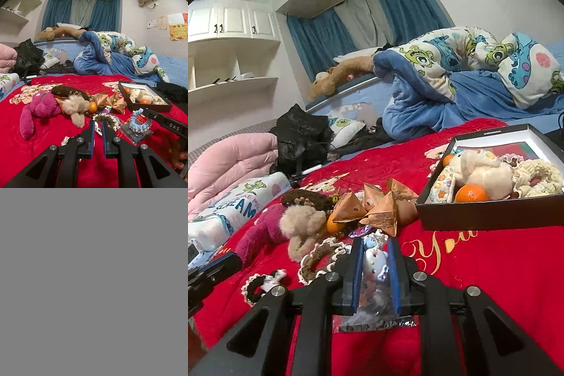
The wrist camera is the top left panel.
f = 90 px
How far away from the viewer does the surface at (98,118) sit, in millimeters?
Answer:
238mm
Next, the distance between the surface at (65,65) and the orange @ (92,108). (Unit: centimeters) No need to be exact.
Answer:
98cm
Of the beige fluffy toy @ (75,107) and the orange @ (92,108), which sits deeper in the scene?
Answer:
the orange
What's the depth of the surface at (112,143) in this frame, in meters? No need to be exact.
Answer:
0.07m
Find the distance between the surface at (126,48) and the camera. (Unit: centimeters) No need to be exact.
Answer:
105cm
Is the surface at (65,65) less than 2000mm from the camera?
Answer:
yes
